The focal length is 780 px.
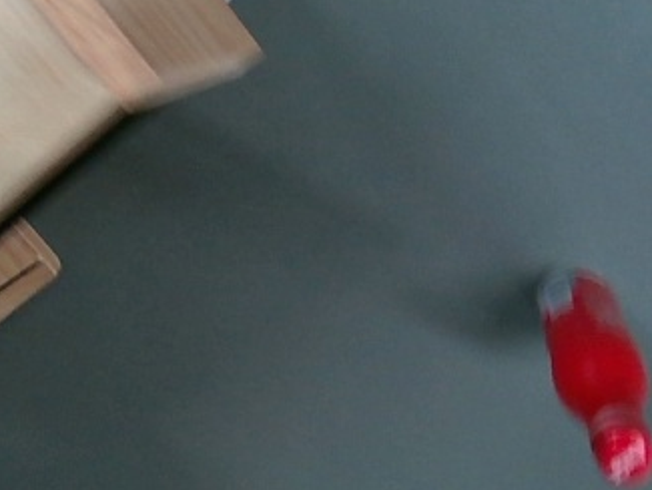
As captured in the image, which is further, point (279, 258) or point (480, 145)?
point (279, 258)

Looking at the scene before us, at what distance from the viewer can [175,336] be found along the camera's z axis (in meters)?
0.604

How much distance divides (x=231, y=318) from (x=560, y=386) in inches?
10.16

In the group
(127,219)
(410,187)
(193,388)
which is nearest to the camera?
(410,187)

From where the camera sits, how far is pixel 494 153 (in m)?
0.520

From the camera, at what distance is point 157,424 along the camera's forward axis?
63.6cm

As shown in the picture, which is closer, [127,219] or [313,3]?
[313,3]

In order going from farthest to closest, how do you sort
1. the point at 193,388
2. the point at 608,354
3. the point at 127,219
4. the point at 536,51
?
the point at 193,388
the point at 127,219
the point at 536,51
the point at 608,354

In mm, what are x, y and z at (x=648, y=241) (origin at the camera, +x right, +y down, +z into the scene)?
(218, -2, 525)

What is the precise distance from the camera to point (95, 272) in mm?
594

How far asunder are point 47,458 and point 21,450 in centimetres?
2.5

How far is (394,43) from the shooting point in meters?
0.505

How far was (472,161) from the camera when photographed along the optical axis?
0.523m

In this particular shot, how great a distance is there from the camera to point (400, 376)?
587 millimetres

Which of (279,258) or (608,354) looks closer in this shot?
(608,354)

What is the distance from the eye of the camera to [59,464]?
66.6cm

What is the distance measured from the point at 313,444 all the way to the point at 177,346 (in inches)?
5.33

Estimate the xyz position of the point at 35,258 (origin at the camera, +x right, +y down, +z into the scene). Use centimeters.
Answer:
(-21.9, 1.0, 57.6)

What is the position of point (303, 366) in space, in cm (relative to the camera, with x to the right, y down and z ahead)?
(-1.7, 9.4, 59.7)

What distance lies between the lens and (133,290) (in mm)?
595

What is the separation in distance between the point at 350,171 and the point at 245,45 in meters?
0.226

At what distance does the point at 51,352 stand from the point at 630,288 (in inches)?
17.69

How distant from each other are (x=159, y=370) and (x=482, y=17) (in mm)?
359
